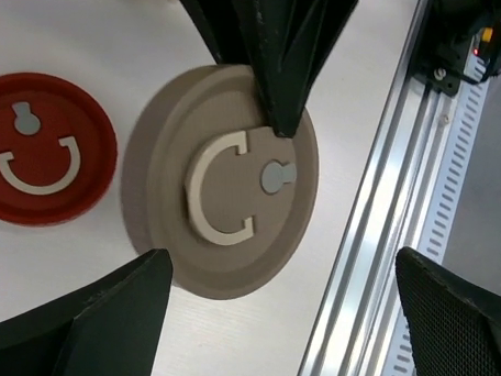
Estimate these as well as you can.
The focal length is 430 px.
Input: In image terms, which way, left or right, should the gripper shift to go from the beige lid seen at (225, 191) over to the red lid seen at (31, 145)?
Output: left
Input: For the quickest grab of the red lid seen at (31, 145), should the gripper parked at the right or left edge of the picture be used?
Output: left
Input: Does reaching the beige lid seen at (225, 191) with the camera take a longer move than reaching the red lid seen at (31, 145)?
Output: no
